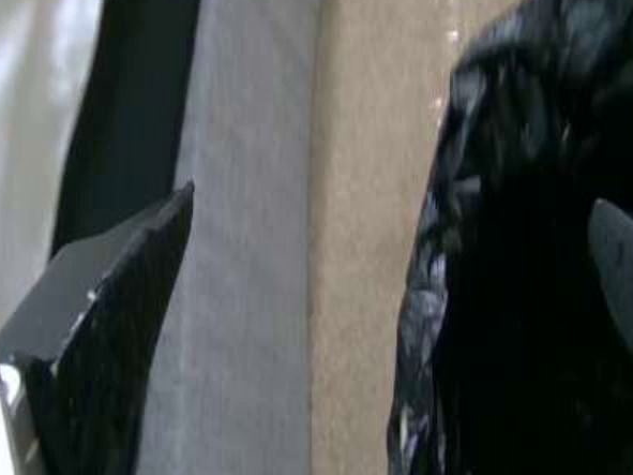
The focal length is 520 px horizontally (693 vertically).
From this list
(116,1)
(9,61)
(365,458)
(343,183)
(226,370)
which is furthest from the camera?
(343,183)

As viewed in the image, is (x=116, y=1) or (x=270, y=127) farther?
(x=270, y=127)

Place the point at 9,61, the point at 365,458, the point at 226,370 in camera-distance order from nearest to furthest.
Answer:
the point at 9,61, the point at 226,370, the point at 365,458

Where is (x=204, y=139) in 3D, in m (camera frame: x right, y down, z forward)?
(-0.084, -0.056, 0.398)

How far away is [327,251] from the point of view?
1.813 feet

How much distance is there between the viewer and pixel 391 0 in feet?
1.901

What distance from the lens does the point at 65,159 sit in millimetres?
293

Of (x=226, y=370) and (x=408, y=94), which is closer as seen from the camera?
(x=226, y=370)

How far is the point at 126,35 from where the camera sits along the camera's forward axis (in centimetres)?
34.8

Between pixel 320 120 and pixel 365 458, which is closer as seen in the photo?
pixel 365 458

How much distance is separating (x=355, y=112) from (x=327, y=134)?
3.7 cm

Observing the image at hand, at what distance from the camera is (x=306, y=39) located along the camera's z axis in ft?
1.872

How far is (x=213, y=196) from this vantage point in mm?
409

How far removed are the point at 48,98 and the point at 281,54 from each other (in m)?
0.272

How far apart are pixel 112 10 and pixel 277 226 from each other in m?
0.211

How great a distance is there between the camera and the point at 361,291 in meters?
0.523

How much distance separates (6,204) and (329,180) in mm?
354

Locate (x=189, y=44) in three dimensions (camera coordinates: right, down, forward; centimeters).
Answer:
(-9.7, -11.1, 40.3)

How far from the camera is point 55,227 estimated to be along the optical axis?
0.289m

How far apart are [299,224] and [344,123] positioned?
0.107 meters

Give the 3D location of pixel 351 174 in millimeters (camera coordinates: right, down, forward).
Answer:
(39, -52, 561)

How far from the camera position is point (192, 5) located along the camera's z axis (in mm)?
409

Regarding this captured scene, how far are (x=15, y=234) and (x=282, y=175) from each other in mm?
272
